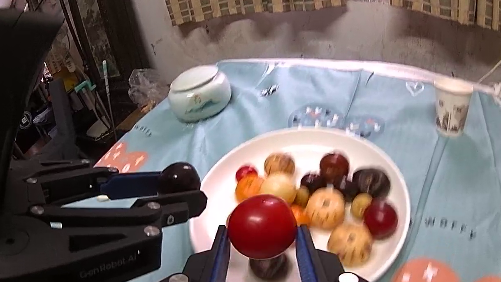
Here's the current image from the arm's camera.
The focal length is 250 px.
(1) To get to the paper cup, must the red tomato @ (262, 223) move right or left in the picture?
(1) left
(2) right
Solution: (2) right
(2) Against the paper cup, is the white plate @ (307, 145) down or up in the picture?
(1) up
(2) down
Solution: (2) down
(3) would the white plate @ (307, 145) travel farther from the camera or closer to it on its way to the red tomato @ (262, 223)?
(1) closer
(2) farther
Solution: (1) closer
